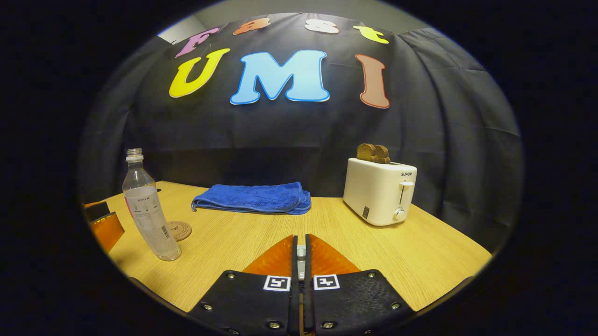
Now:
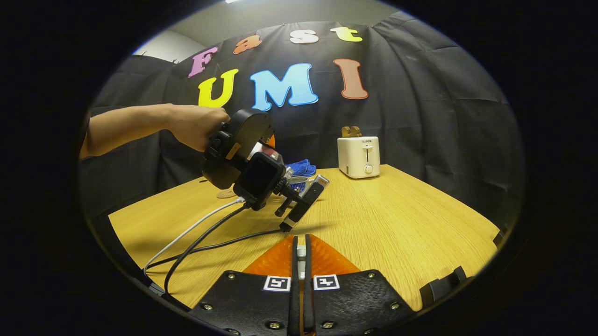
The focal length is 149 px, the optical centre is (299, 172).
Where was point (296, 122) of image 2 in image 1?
[292, 125]
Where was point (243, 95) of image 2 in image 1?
[225, 80]
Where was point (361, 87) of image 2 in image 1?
[383, 94]
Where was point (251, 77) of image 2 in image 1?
[243, 59]
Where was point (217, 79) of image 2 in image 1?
[202, 59]
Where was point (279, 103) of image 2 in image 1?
[272, 95]
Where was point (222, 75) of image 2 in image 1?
[209, 55]
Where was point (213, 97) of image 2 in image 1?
[188, 79]
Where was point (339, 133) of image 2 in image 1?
[352, 151]
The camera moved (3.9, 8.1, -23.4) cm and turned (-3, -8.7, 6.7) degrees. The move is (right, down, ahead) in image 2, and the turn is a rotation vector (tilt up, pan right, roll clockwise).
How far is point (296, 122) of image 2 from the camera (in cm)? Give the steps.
Match in image 1: (292, 125)
Lens distortion: too large to triangulate
Depth by eye ≈ 69.2 cm
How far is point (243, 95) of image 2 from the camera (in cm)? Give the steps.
Match in image 1: (225, 80)
Lens distortion: too large to triangulate
Depth by eye ≈ 66.9 cm
